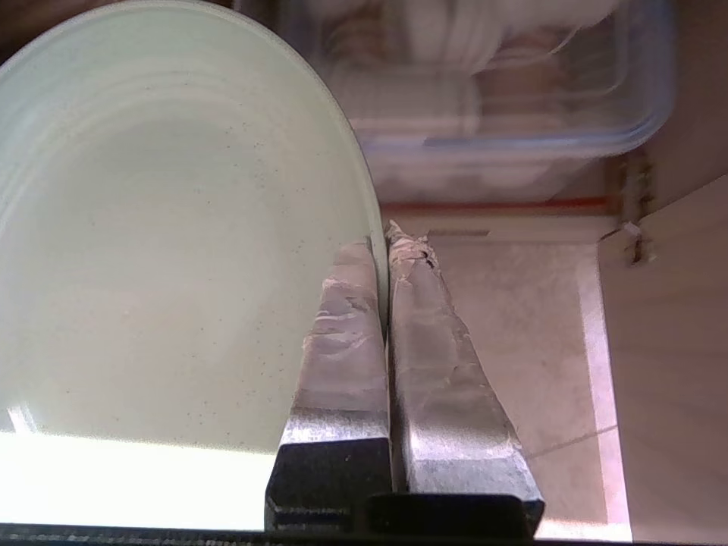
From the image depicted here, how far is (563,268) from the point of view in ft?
2.19

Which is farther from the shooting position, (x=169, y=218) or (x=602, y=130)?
(x=602, y=130)

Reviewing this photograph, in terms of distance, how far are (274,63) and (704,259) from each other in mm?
374

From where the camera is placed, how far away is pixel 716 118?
36.5cm

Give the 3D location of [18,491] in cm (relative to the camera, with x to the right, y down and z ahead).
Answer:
(-12.5, 7.9, 16.9)

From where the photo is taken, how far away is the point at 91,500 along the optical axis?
16.6 cm

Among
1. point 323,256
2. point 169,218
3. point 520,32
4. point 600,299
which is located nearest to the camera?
point 323,256

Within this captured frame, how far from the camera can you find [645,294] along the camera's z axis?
484 millimetres

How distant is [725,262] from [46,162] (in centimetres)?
42.0

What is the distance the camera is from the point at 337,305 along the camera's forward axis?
10.8 centimetres

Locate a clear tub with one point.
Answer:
(505, 114)

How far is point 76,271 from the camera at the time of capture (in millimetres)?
183

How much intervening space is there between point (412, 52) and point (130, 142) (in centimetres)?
31.0

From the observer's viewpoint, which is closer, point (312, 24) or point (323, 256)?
point (323, 256)

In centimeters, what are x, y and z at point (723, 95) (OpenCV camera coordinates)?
(25.4, -12.6, 35.6)

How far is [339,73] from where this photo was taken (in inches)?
16.56

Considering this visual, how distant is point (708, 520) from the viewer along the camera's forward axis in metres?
0.40

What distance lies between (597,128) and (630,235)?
0.571 ft
